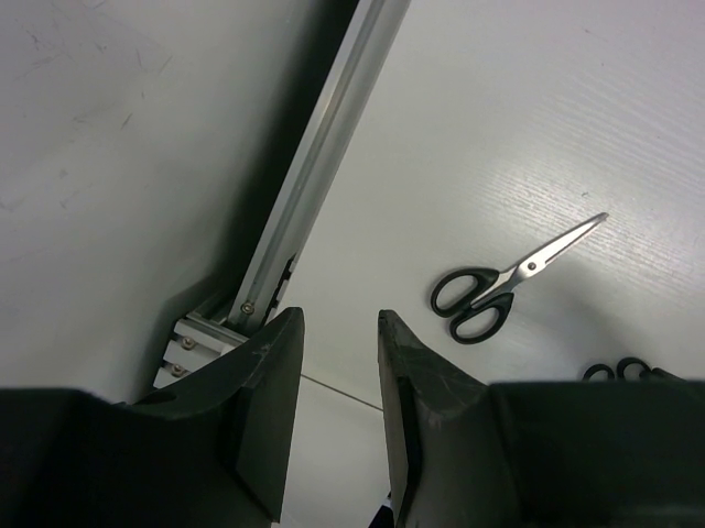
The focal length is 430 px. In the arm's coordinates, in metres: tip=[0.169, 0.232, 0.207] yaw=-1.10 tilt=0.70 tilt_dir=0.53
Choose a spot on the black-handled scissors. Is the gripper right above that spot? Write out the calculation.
Black-handled scissors: pixel (490, 292)
Spot straight below the gripper: (357, 230)
Gap right in the picture ≈ 0.111 m
Gap up in the picture ≈ -0.050 m
Picture right, in the arm's axes = (cos(yaw), sin(yaw)) = (cos(-1.10), sin(-1.10)) = (0.454, -0.891)
Picture up, in the arm's axes = (-sin(yaw), cos(yaw)) = (0.891, 0.454)
Move = gap right × picture right + gap up × picture up = 0.111 × (0.454, -0.891) + (-0.050) × (0.891, 0.454) = (0.006, -0.122) m
New position = tip + move = (0.169, 0.232) + (0.006, -0.122) = (0.175, 0.110) m
Distance to move = √(0.006² + (-0.122)²) = 0.122 m
Lined up (within 0.02 m)? 0.122 ≥ 0.02, so no
